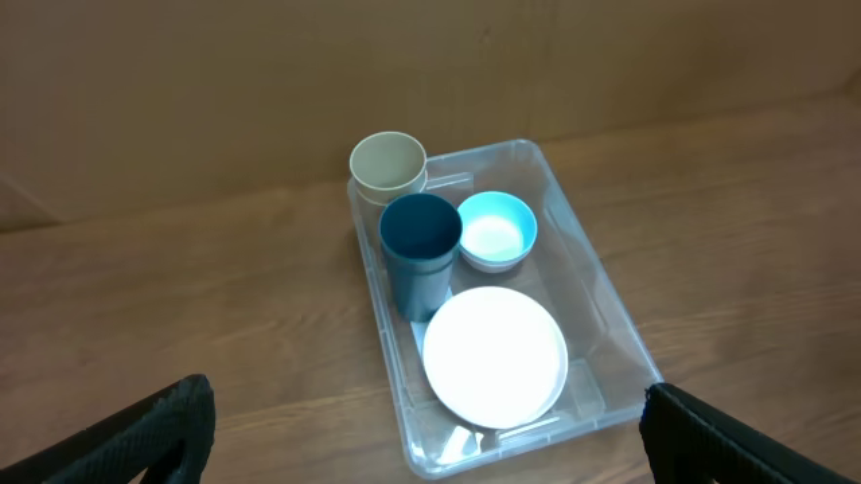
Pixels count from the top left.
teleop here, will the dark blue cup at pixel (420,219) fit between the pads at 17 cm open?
yes
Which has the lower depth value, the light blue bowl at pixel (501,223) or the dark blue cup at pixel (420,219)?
the dark blue cup
